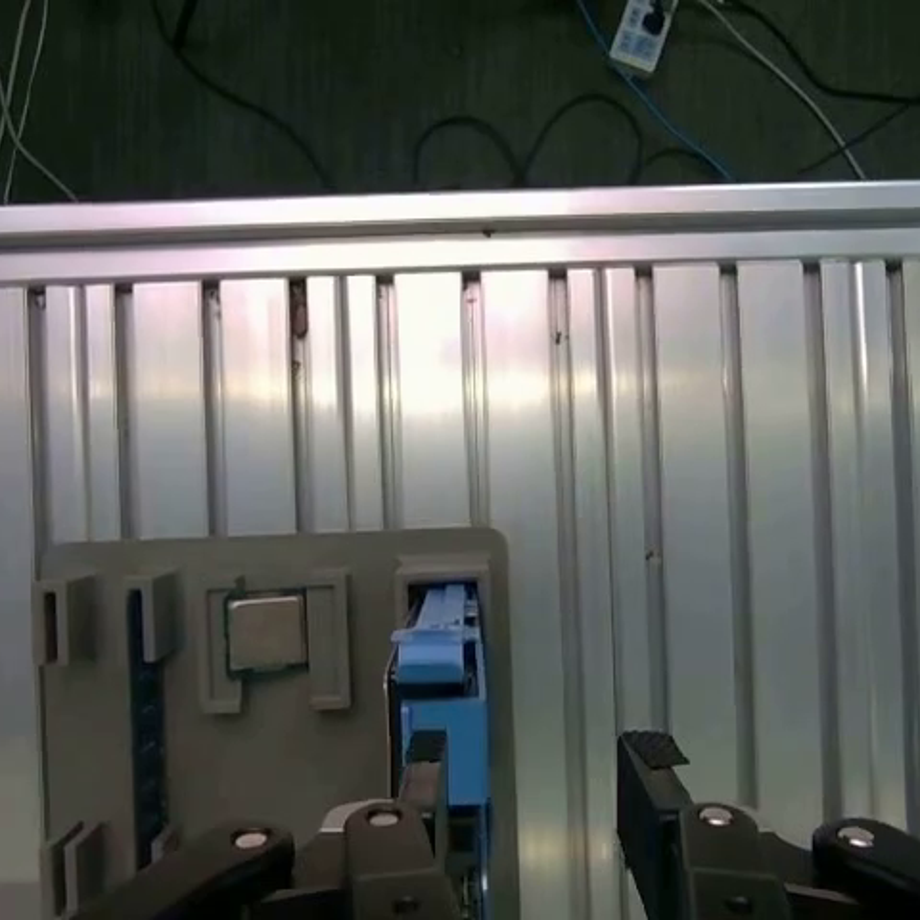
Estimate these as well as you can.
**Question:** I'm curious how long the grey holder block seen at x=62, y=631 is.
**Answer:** about 36 mm

